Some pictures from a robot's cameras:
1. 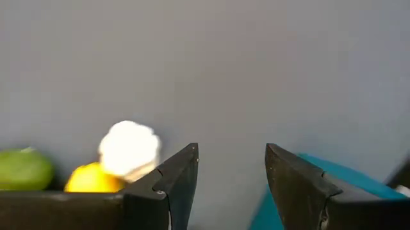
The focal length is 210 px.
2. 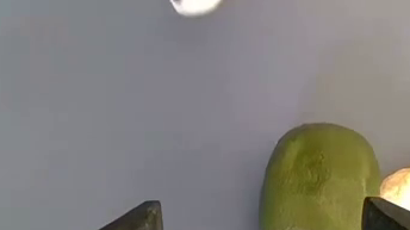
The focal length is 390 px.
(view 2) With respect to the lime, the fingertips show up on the left side of the frame.
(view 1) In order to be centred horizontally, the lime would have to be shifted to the right.
